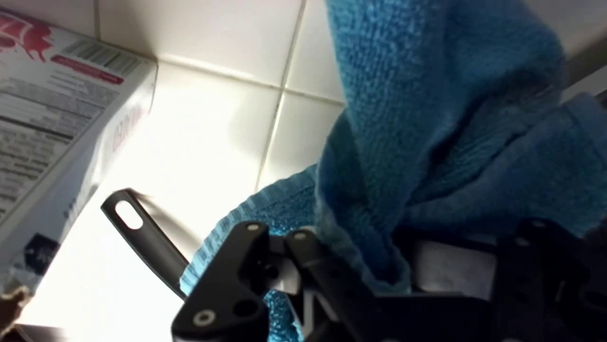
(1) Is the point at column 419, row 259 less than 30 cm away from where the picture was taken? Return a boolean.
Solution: true
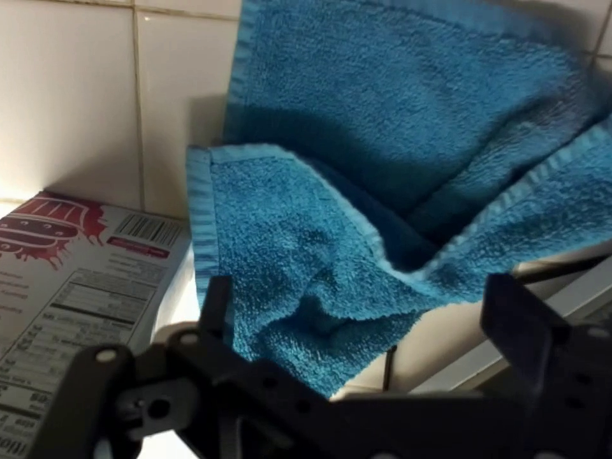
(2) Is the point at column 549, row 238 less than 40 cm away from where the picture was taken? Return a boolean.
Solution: true
